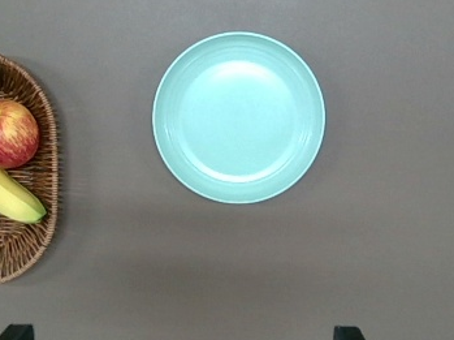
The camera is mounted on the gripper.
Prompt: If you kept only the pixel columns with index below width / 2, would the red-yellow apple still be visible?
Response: yes

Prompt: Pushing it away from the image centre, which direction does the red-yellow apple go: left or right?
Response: left

